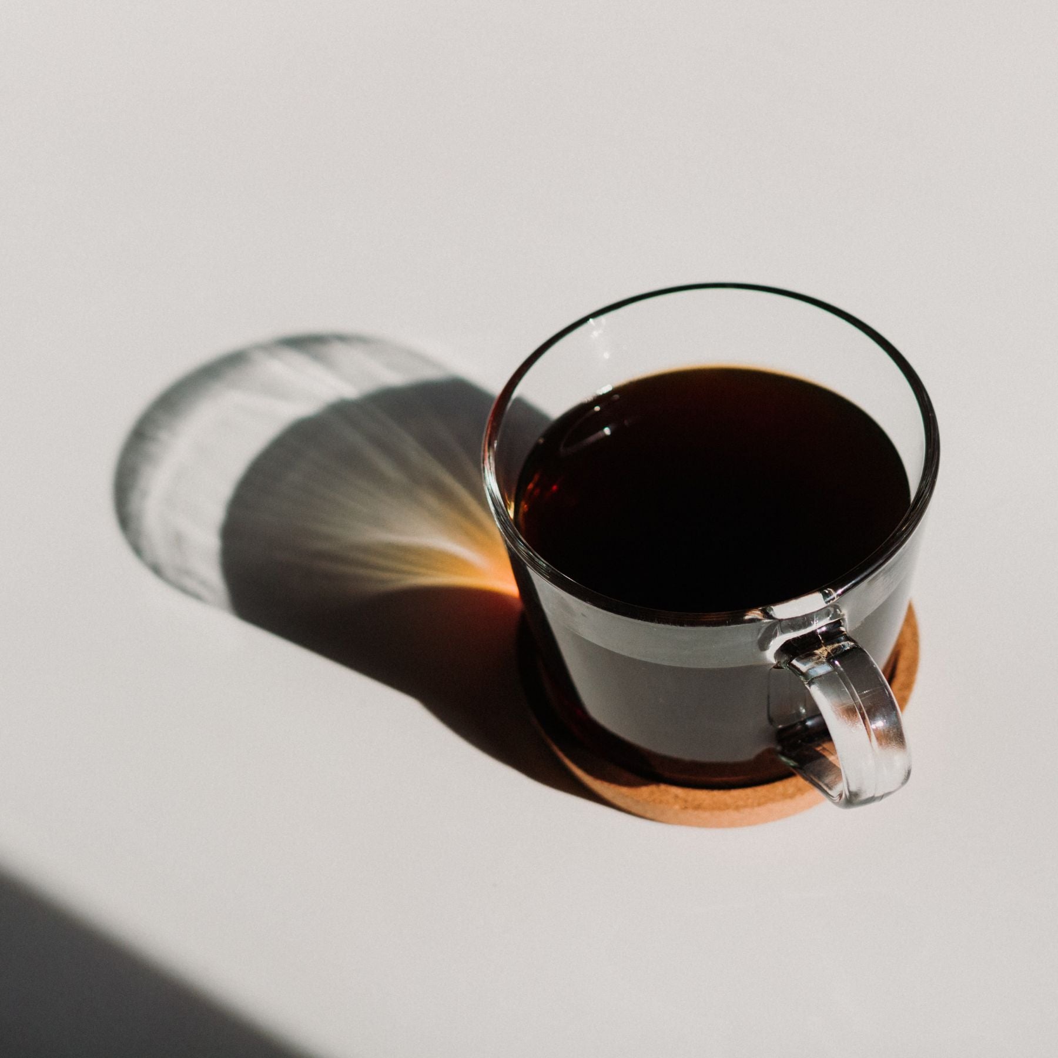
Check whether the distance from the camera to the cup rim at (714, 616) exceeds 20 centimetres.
yes
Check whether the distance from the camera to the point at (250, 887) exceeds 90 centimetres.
no
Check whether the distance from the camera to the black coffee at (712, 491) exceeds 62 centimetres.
no
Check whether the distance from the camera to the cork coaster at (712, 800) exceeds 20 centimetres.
yes
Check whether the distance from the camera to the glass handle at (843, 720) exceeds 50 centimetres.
no
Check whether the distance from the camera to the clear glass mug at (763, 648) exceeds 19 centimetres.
yes
